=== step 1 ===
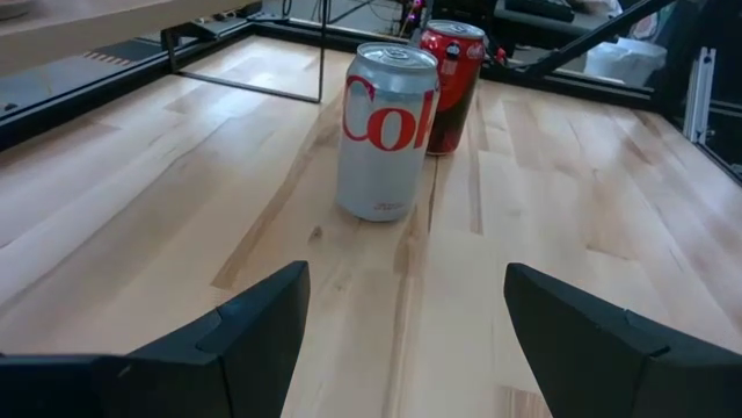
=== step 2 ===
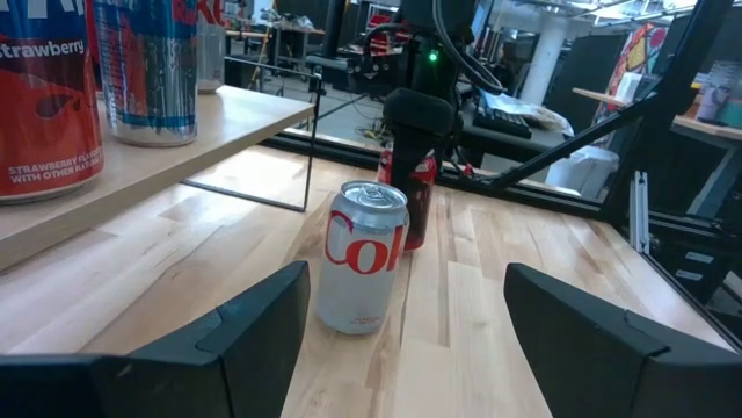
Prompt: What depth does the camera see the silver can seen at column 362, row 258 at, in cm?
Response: 28.9 centimeters

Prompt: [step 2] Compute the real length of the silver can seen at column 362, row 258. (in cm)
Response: 13.2 centimeters

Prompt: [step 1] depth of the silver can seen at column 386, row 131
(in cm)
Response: 25.0 centimeters

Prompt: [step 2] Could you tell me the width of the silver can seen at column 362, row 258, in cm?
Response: 6.0 centimeters

